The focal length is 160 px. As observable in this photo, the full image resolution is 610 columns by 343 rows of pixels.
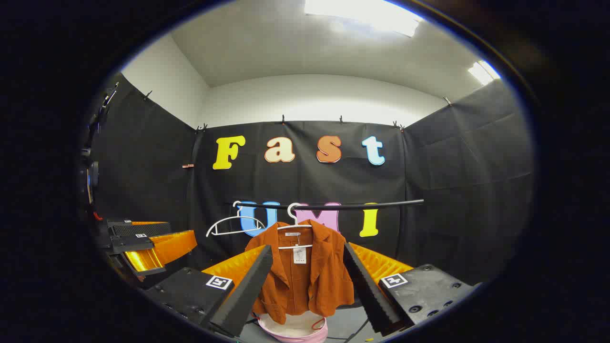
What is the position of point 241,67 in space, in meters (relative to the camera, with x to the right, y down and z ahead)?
(-0.857, -1.625, 1.368)

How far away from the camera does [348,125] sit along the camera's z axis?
3.925ft

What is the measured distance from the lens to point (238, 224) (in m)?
0.977

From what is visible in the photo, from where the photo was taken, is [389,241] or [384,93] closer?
[389,241]

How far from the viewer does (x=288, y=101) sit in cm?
154.8

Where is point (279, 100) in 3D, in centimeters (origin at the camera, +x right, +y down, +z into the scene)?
(-31.5, -99.5, 155.0)

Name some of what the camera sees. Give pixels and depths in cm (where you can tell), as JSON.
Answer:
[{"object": "rust-orange jacket", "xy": [303, 276], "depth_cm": 48.4}, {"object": "empty white hanger", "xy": [233, 224]}, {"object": "pink laundry hamper", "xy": [295, 329]}, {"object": "black rail", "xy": [343, 206], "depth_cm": 44.4}]

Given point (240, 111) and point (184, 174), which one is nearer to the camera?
point (184, 174)

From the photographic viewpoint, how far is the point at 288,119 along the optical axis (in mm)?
1198

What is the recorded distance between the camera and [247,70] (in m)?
1.454

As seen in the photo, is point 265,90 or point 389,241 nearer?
point 389,241

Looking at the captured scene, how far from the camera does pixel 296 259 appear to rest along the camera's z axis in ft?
1.643

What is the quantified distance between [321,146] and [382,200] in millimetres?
655

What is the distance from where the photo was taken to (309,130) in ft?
3.785

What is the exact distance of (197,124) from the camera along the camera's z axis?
144.4cm

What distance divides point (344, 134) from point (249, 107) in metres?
1.157

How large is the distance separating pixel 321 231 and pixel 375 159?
0.850 m

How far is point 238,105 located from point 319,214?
1.632 meters
